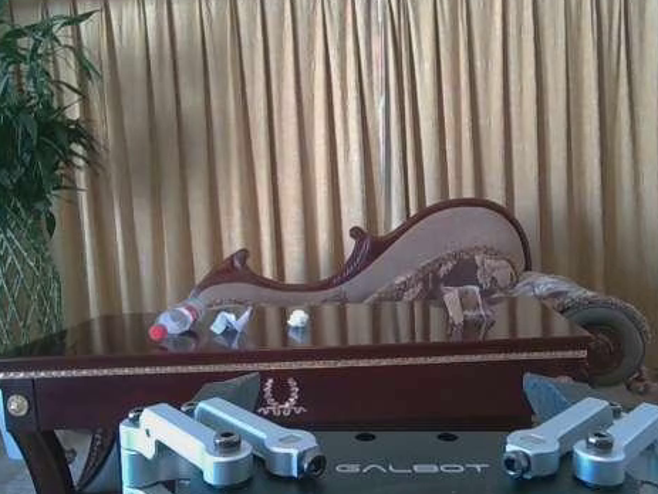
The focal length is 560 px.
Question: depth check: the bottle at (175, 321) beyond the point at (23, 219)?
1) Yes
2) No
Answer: 2) No

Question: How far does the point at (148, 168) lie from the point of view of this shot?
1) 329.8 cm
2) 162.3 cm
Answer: 1) 329.8 cm

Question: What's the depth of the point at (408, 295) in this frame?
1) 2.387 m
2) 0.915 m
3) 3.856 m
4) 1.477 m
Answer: 1) 2.387 m

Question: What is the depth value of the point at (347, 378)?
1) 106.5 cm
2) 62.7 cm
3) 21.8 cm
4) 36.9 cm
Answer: 1) 106.5 cm

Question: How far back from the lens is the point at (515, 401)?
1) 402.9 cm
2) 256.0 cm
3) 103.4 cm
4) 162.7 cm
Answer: 3) 103.4 cm

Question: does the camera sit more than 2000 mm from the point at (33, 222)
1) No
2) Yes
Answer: 2) Yes

